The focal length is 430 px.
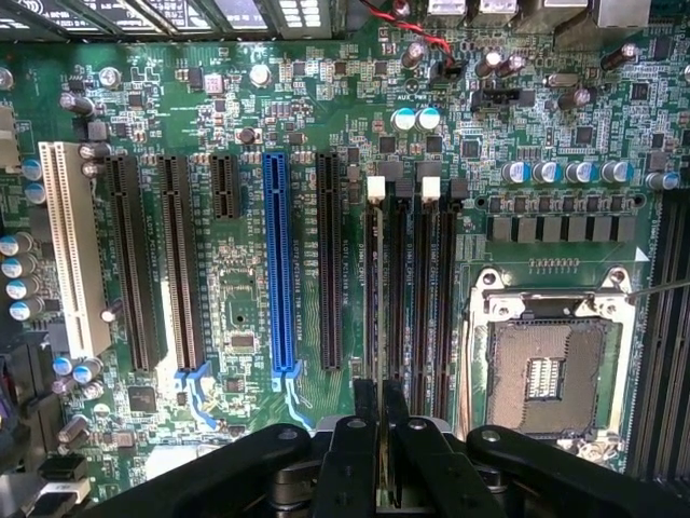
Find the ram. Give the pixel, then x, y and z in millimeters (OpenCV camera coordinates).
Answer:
(373, 303), at (13, 17, 183)

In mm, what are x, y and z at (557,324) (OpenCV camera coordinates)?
(93, 26, 183)

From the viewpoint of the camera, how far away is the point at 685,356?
187 mm

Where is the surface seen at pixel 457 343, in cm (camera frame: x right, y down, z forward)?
(5.0, 3.5, 18.7)

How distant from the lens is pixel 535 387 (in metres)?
0.193

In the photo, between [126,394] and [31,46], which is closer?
[31,46]

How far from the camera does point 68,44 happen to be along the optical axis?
162 mm

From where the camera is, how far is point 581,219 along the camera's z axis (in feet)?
0.561

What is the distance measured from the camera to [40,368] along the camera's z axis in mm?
178

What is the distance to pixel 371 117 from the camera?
169 millimetres

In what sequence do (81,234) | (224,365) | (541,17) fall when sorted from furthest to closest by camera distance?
1. (224,365)
2. (81,234)
3. (541,17)

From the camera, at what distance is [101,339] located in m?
0.178

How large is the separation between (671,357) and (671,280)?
0.120 feet

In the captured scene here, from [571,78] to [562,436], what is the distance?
0.514ft

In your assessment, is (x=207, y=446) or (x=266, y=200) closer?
(x=266, y=200)

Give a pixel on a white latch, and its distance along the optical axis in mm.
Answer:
(375,190), 156 mm

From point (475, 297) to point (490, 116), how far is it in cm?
7.5

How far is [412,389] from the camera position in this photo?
0.190m

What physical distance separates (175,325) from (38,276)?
2.46 inches

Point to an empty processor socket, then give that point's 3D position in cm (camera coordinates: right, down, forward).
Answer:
[544, 372], at (9.1, 4.9, 19.1)
